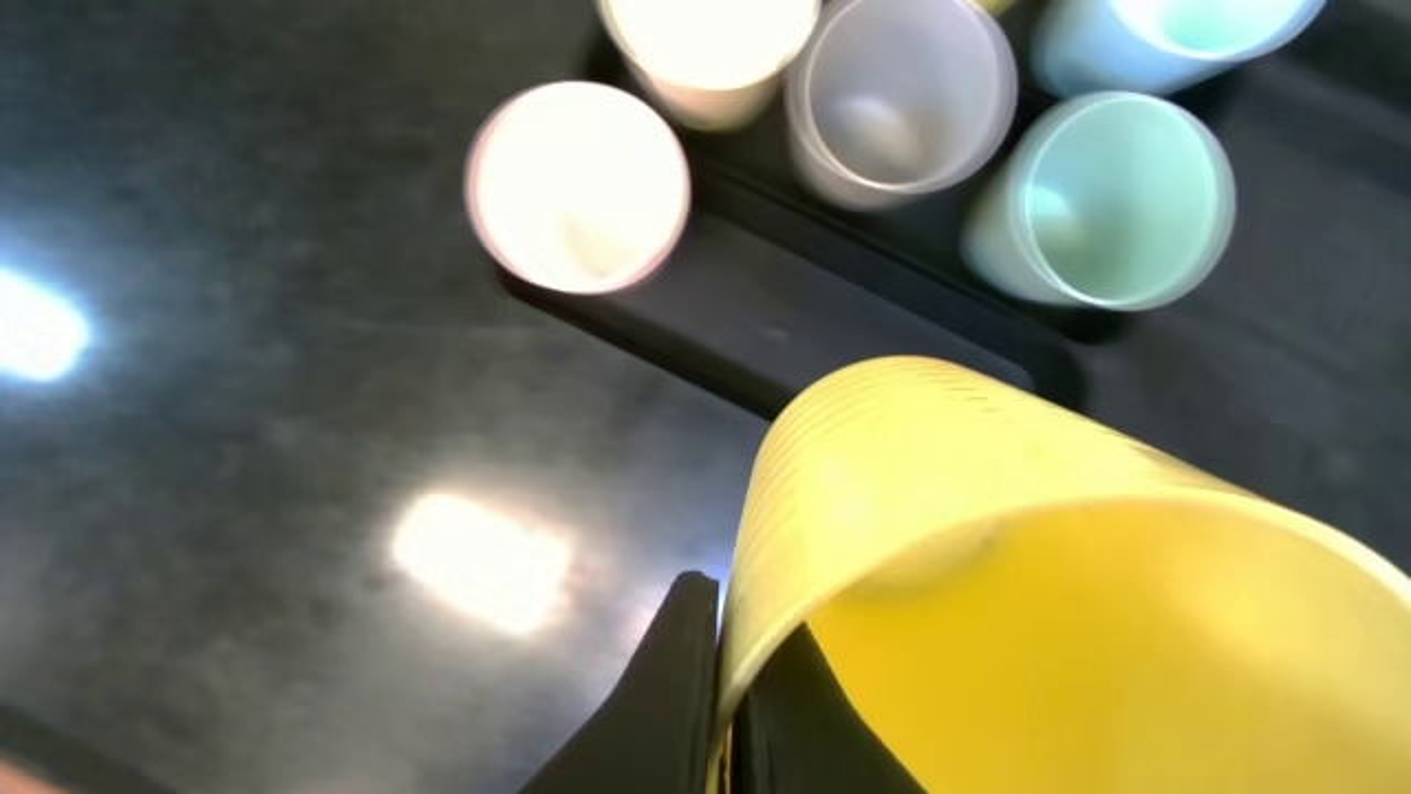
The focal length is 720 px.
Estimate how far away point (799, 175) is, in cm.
33.2
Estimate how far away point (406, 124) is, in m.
0.350
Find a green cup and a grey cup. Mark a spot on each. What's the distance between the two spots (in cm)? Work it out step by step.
Green cup: at (1103, 199), depth ≈ 30.2 cm
Grey cup: at (902, 93), depth ≈ 30.7 cm
Gap in the image plane ≈ 9.6 cm
Depth gap = 30.7 − 30.2 = 0.5 cm
Distance = √(gap in the image plane² + depth gap²) = √(9.6² + 0.5²) = 9.6 cm
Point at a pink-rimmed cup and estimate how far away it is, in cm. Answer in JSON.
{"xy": [578, 188], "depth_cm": 29.1}
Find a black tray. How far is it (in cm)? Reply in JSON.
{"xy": [869, 334], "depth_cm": 35.1}
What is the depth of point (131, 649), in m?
0.343
